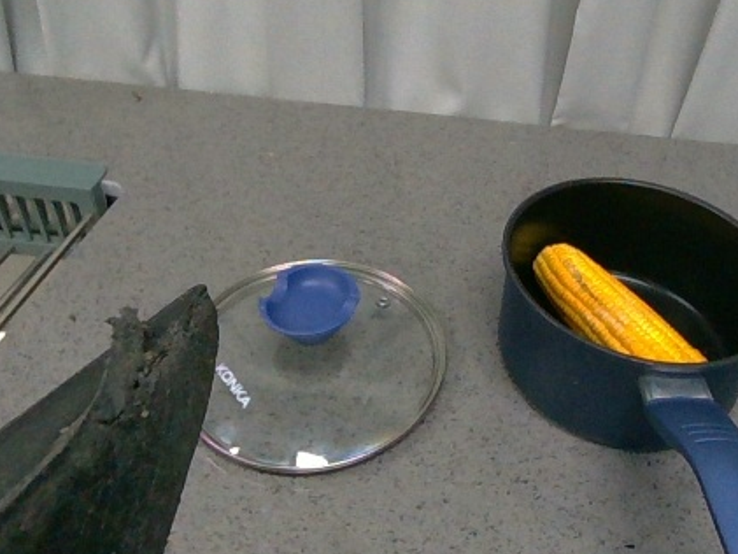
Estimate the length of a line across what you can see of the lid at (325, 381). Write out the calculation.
Real size ≈ 12.3 cm
Edges: (315, 473), (338, 262)
Size in the image = √((338 - 315)² + (473 - 262)²) = 212 px
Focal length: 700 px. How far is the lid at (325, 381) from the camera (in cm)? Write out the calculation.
Distance = focal length · real size / size in the image = 700 · 12.3 / 212 = 40.6 cm
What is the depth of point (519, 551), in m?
0.35
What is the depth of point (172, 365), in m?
0.08
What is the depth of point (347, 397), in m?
0.42
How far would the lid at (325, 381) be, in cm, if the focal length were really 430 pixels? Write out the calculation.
Distance = focal length · real size / size in the image = 430 · 12.3 / 212 = 24.9 cm
